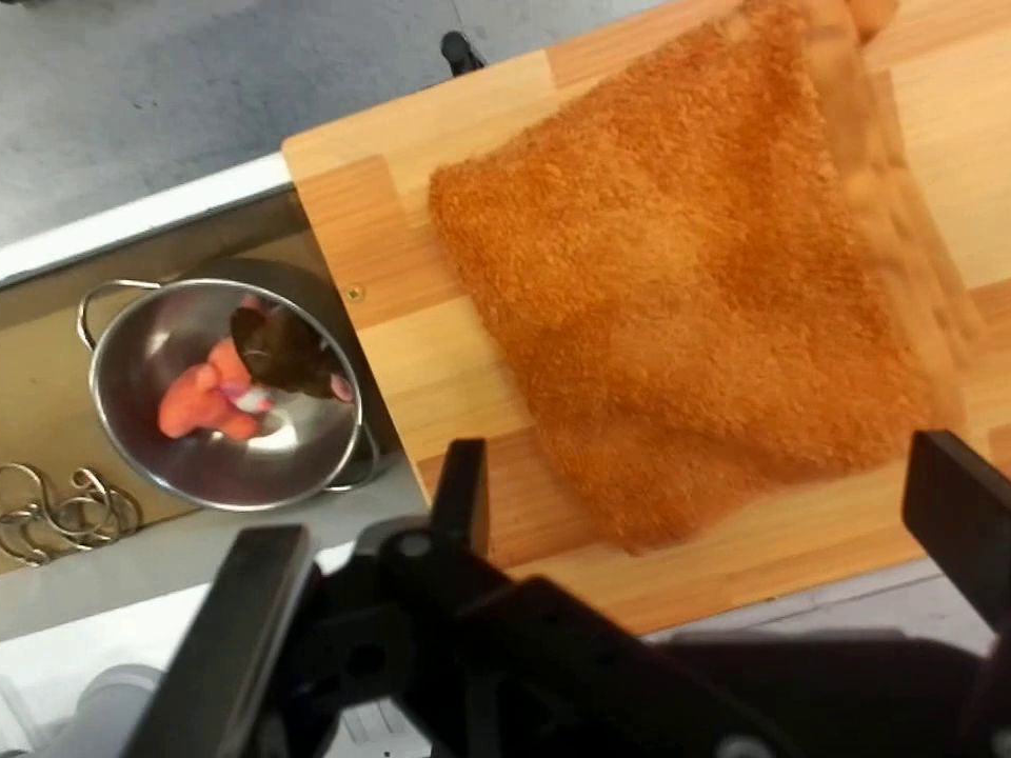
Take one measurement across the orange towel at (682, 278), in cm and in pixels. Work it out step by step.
True size ~ 16.8 cm
Endpoints: (607, 78), (763, 492)
Apparent size = sqrt((763 - 607)**2 + (492 - 78)**2) = 442 px
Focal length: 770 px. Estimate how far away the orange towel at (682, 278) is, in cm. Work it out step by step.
Depth = focal length * true size / apparent size = 770 * 16.8 / 442 = 29.3 cm
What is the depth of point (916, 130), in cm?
28.7
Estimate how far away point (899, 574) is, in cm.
32.8
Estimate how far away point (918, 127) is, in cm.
28.7
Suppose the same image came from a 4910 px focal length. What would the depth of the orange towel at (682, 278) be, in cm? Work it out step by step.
Depth = focal length * true size / apparent size = 4910 * 16.8 / 442 = 186.6 cm
